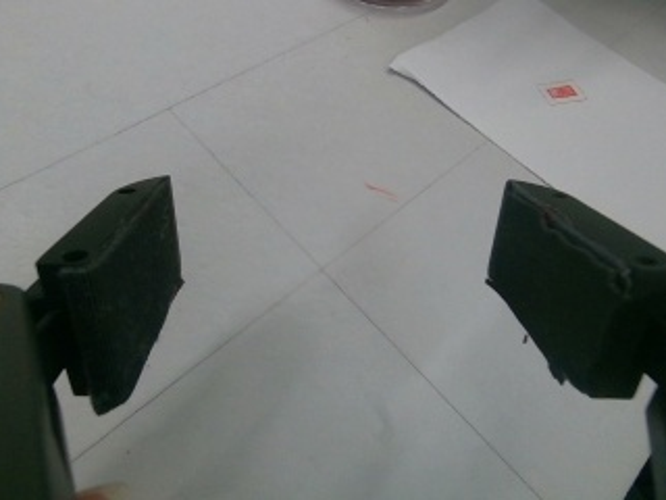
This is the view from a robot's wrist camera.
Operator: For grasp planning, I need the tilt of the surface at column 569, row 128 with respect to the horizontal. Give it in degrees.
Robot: Roughly 1°
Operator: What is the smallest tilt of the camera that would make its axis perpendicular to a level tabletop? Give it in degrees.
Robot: Roughly 32°
